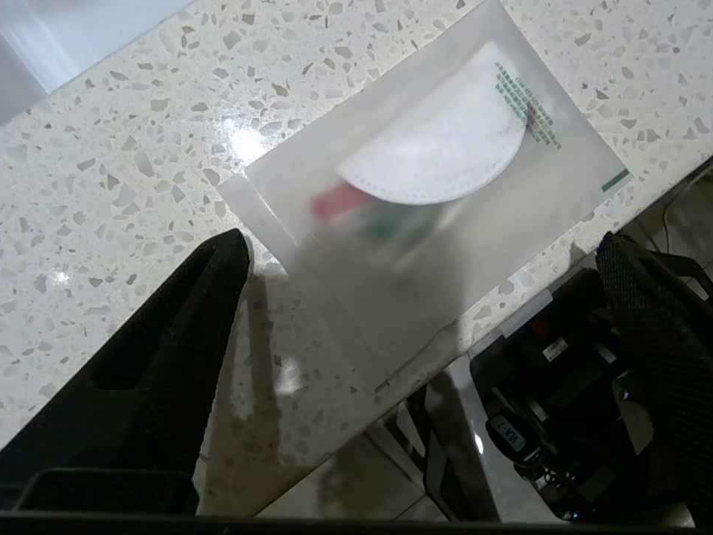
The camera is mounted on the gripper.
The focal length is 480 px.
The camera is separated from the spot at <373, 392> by 0.136 meters.
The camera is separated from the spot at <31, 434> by 0.082 meters.
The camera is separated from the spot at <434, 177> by 0.140 meters.
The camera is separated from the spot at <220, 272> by 0.120 meters.
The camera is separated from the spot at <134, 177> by 0.139 meters.
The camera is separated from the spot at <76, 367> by 0.135 meters.
